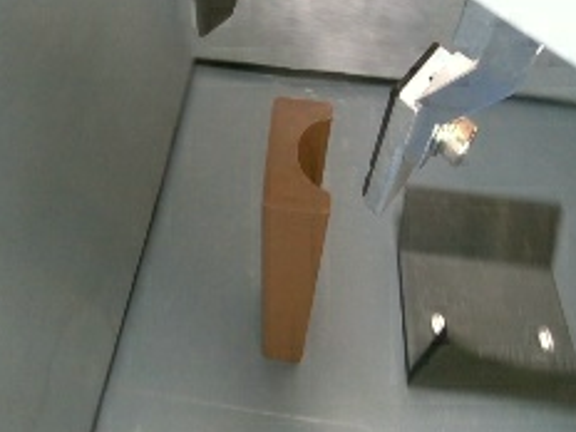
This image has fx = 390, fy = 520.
Longest visible extent of the tall brown slab, in inches? Use a full sentence.
=> Along its longest axis, the tall brown slab measures 5.9 in.
Estimate the tall brown slab's real width, not how big it looks in the image. Give it in inches. Use a full sentence.
=> The breadth of the tall brown slab is about 1.0 in.
